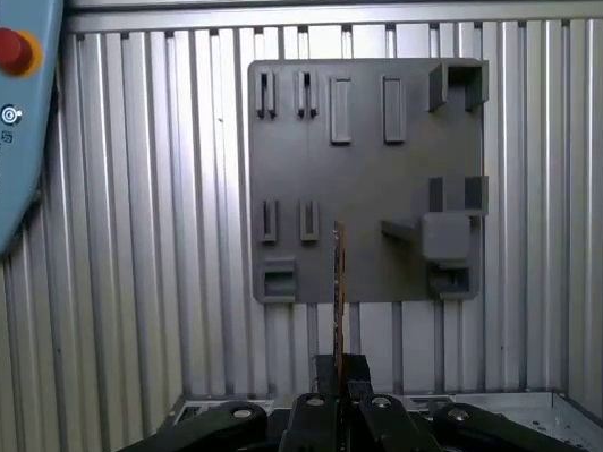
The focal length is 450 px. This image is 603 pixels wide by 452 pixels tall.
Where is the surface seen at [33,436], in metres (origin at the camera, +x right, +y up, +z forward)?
(-0.253, -0.199, 0.414)

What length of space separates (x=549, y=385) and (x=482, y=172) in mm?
210

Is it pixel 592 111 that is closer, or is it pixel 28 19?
pixel 28 19

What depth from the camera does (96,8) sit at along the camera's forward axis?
0.402 metres

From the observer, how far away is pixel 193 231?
1.335ft

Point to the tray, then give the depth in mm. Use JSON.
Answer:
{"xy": [364, 162], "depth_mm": 399}

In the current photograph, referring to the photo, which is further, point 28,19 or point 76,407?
point 76,407

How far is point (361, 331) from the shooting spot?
0.412m

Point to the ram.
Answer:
(338,281)

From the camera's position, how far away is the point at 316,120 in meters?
0.397

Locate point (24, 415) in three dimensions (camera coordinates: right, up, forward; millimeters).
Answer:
(-261, -178, 413)

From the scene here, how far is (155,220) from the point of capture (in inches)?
15.99

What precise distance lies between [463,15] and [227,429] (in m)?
0.413

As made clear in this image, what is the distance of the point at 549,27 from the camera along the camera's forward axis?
40.3cm

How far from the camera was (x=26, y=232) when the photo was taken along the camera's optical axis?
40.5 cm

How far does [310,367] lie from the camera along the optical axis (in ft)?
1.353

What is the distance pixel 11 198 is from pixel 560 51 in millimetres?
494

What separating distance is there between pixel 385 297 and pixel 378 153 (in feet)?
0.425
